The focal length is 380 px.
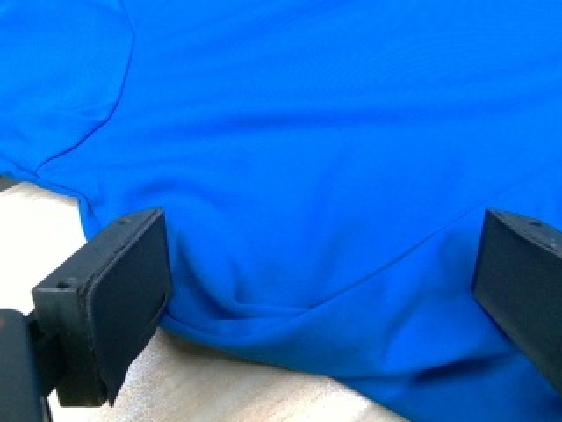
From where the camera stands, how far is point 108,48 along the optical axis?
144 mm

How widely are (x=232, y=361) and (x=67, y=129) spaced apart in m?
0.090

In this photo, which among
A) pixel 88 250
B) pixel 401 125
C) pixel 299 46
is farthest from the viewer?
pixel 299 46

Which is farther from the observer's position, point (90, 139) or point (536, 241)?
point (90, 139)

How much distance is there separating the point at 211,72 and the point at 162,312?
9.0 cm

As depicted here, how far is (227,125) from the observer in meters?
0.116

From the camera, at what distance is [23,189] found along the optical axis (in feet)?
0.398

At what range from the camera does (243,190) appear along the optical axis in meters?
0.104

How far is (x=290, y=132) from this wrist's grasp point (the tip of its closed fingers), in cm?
3.2

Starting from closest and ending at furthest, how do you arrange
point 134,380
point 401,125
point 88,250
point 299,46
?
point 88,250 < point 134,380 < point 401,125 < point 299,46

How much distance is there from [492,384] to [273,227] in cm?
6.2

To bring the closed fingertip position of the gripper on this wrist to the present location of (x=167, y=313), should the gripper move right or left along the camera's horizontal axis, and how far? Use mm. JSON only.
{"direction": "left", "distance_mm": 38}

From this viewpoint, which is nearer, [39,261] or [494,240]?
[494,240]

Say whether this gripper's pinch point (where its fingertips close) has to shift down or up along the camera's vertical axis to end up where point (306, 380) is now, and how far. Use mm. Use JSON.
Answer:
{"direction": "down", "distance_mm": 31}

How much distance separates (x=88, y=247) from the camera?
0.074 metres

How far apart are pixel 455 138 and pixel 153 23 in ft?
0.399

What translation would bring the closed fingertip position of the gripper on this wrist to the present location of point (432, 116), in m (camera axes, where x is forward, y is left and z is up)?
(0.006, -0.036, 0.037)

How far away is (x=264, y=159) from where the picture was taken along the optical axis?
109 mm

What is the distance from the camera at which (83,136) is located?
0.391 feet

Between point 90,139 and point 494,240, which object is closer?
point 494,240

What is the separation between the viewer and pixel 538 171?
108 millimetres

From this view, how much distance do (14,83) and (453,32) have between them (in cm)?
16.2

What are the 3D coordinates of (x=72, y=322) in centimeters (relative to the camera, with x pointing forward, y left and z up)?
(6.2, 3.3, -1.8)

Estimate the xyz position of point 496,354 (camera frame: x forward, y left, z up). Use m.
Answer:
(0.085, -0.049, -0.032)

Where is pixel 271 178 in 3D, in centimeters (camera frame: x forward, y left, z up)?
(10.6, 0.3, 0.9)

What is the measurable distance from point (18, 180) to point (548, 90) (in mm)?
175

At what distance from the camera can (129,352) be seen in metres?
0.074
